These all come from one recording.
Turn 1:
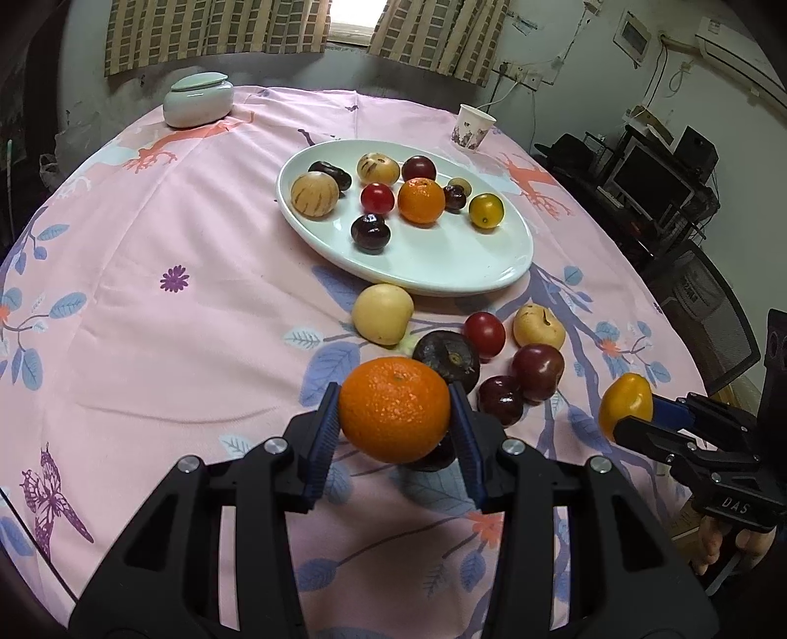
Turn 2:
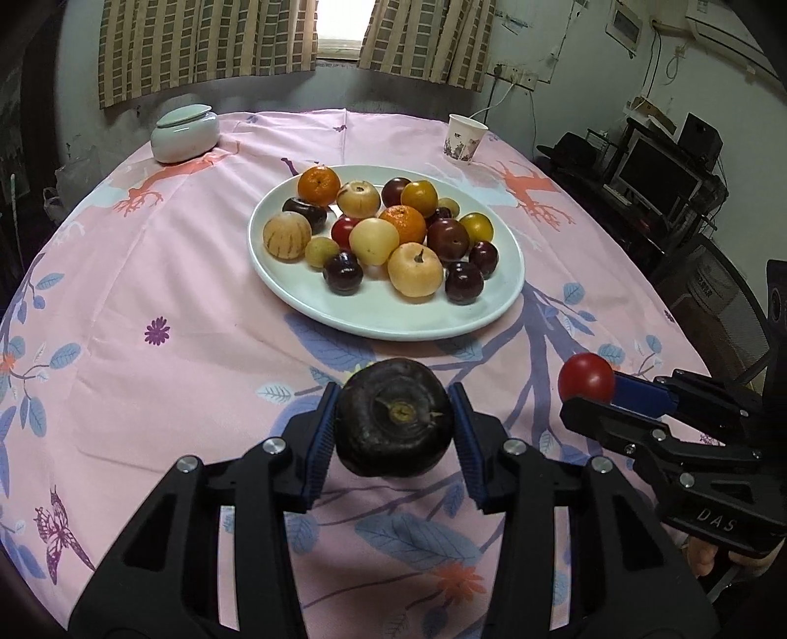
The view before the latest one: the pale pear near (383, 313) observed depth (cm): 18.1
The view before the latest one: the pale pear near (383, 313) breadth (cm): 3.6
